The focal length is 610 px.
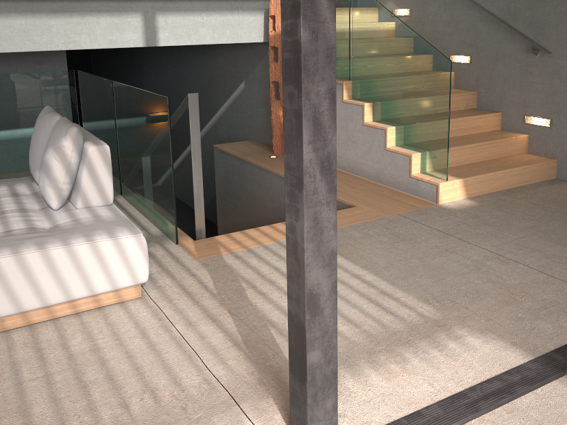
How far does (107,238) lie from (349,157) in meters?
3.07

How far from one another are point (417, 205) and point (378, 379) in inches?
94.4

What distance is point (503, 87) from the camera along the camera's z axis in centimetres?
569

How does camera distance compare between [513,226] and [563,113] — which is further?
[563,113]

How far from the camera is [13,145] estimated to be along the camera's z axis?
596 centimetres

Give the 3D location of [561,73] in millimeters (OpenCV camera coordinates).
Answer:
(2417, -1202, 5121)

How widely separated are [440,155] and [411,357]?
241 centimetres

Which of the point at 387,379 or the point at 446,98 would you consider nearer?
the point at 387,379

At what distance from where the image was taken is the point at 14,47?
17.3 ft

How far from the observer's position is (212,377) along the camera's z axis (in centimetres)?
260

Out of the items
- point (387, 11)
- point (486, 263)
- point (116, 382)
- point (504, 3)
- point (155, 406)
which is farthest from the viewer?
point (504, 3)

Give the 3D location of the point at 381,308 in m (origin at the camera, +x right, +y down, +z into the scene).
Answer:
(0.50, 0.48, 3.14)

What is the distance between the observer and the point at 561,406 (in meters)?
2.38

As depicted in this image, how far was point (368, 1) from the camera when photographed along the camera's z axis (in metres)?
5.15

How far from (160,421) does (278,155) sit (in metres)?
4.40

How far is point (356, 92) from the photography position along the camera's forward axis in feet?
18.2

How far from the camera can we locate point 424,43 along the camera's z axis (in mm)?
4656

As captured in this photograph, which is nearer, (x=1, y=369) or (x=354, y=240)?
(x=1, y=369)

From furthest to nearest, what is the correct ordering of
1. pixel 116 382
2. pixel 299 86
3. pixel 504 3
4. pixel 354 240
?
pixel 504 3 > pixel 354 240 > pixel 116 382 > pixel 299 86

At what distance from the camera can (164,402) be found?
2455 mm

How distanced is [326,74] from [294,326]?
2.80 feet

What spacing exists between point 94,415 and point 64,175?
158 centimetres

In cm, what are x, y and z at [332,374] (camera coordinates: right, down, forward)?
(17, 55, 212)
